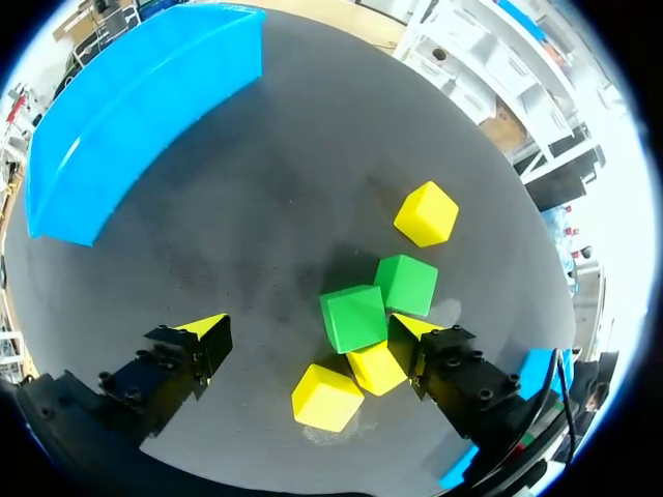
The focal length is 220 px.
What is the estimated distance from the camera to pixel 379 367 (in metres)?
0.098

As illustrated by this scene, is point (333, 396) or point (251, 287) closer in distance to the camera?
point (333, 396)

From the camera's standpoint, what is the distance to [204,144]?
0.449ft

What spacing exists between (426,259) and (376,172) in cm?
7.3

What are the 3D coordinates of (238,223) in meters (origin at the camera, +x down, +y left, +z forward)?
(-0.012, 0.050, 0.131)

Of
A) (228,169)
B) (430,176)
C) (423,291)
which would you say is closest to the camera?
(423,291)

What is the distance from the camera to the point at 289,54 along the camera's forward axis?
0.550 ft

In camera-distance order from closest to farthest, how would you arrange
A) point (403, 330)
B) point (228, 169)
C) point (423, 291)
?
point (403, 330) → point (423, 291) → point (228, 169)

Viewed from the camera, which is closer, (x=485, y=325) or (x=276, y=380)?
(x=276, y=380)

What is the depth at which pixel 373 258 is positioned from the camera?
140 millimetres

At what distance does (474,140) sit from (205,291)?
11.65 inches

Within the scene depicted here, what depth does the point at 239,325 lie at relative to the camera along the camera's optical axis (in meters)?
0.121

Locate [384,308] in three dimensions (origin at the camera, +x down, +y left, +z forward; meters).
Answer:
(0.035, -0.035, 0.109)

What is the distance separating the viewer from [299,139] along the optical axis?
0.486ft

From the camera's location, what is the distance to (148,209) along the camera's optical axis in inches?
4.81

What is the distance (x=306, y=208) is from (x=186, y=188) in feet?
0.280

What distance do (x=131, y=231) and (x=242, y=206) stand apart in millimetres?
92

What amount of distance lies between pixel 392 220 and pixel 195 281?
137 mm

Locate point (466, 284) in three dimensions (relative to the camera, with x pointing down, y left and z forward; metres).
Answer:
(0.035, -0.121, 0.147)

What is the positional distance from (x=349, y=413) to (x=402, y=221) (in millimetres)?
124

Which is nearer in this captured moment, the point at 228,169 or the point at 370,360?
the point at 370,360

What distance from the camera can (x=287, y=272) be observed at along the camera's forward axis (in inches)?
5.15

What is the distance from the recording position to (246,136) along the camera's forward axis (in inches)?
5.62
